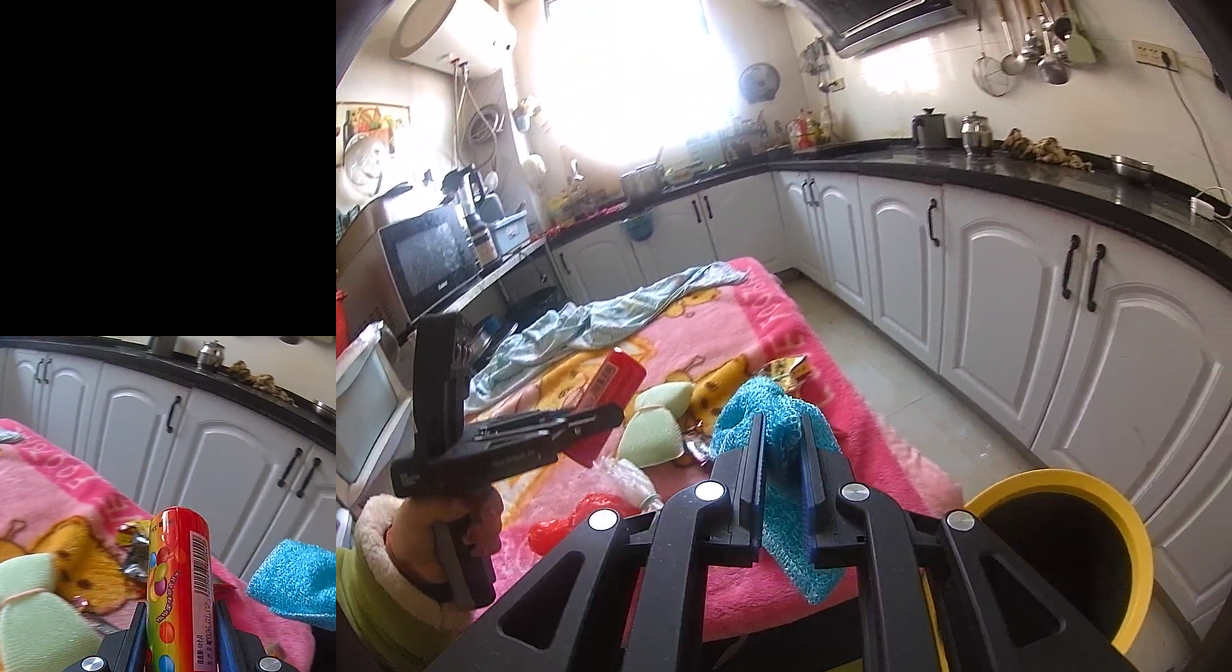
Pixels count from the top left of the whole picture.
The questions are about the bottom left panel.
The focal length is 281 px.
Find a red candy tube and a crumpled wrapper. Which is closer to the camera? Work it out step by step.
Red candy tube: at (180, 603), depth ≈ 10.0 cm
Crumpled wrapper: at (137, 547), depth ≈ 30.3 cm
Depths: 10.0 < 30.3
Closer to the camera: red candy tube
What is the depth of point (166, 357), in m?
1.12
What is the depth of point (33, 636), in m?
0.19
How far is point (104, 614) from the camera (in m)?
0.27
